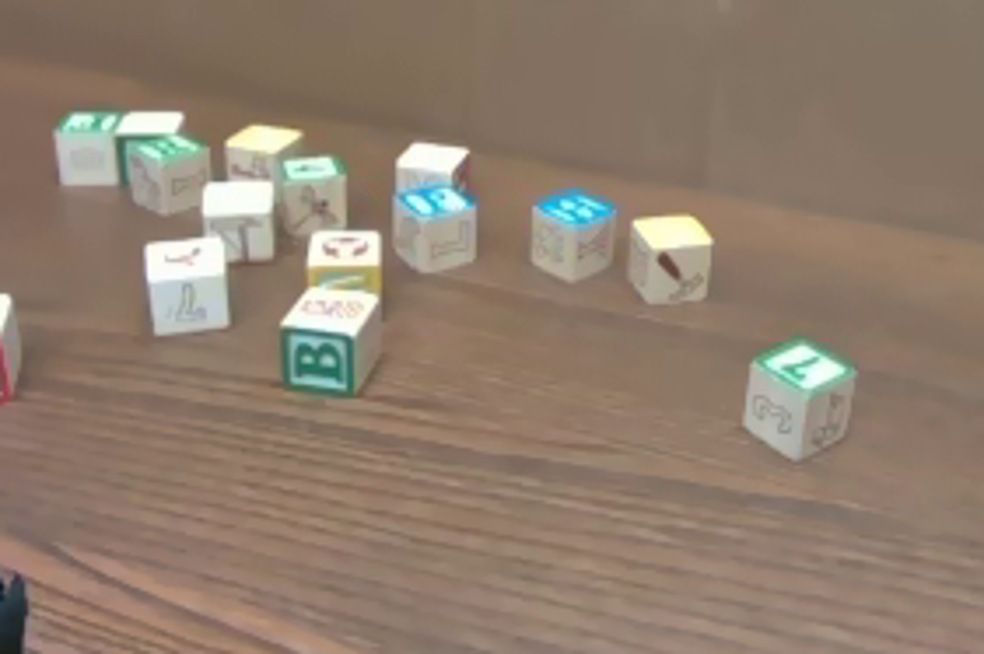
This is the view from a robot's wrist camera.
Would the wooden cube @ <334, 327> go between two walls 0.09 m apart?

yes

How far does the wooden cube @ <334, 327> lie from the point of view of this shot in m?

The distance from the camera to the wooden cube @ <334, 327> is 0.434 m.

What's the camera depth reading for the teal-faced cube @ <576, 222> in m?

The distance from the camera to the teal-faced cube @ <576, 222> comes out to 0.530 m.

